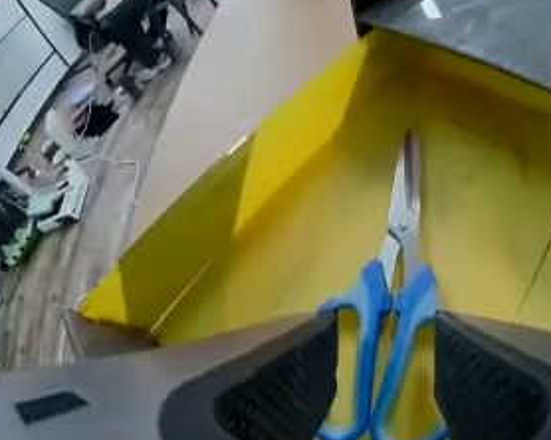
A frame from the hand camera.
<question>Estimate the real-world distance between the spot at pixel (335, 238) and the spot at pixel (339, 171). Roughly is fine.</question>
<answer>0.04 meters.</answer>
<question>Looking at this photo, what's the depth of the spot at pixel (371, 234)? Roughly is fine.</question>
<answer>0.15 meters.</answer>
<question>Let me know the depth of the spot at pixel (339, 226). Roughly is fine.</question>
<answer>0.16 meters.</answer>
